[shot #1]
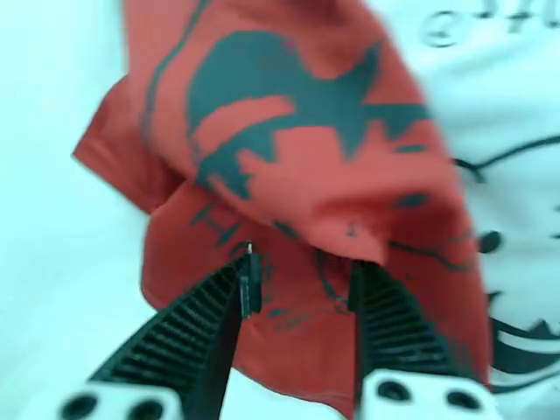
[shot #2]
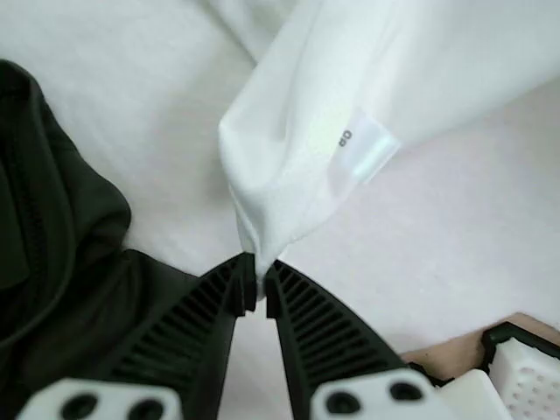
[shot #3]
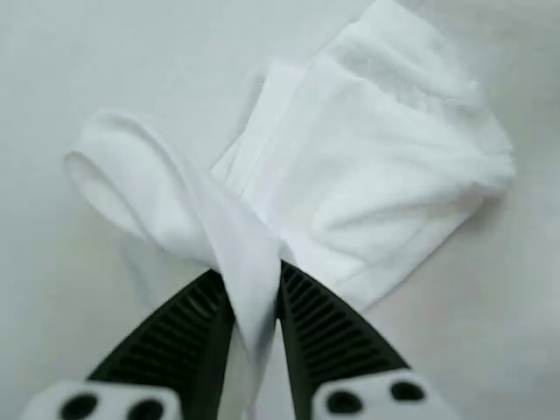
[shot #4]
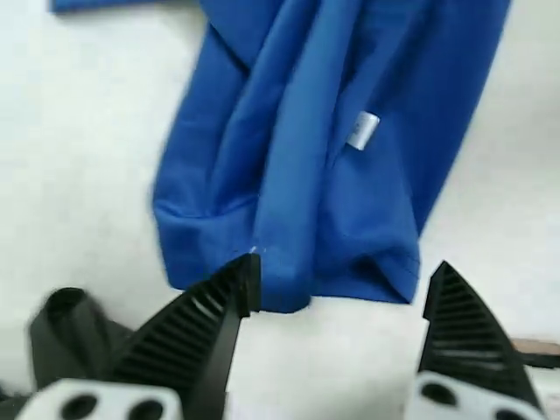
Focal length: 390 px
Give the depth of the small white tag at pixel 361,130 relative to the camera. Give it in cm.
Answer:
17.3 centimeters
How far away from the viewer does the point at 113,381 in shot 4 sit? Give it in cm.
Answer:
7.8 centimeters
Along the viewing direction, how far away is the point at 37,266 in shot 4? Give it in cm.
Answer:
24.5 centimeters
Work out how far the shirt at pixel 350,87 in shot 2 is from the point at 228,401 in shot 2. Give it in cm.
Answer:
17.9 centimeters
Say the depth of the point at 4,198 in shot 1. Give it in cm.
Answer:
23.2 centimeters
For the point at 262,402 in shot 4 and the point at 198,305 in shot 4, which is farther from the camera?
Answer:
the point at 262,402 in shot 4
